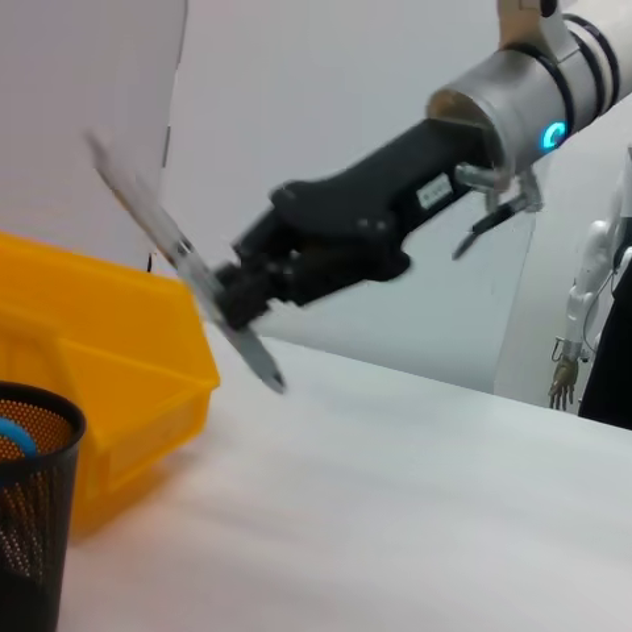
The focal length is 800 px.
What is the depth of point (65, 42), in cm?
65.1
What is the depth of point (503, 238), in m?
0.829
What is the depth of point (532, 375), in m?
2.500
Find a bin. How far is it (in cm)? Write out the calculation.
Pixel: (113, 361)
Opposite edges: (39, 242), (164, 475)
Apparent size = √((164 - 39)² + (475 - 242)²) = 264 px
True size ≈ 17.8 cm
Depth = focal length × true size / apparent size = 800 × 17.8 / 264 = 53.9 cm
